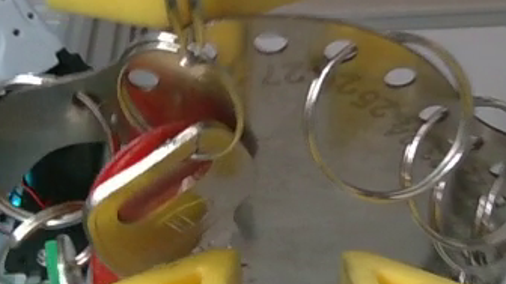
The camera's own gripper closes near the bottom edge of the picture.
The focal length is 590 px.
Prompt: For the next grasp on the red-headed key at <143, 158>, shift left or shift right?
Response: left

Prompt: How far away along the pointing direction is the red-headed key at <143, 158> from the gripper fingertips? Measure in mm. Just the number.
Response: 6

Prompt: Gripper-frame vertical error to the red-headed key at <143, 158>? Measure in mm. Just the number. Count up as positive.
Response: +19

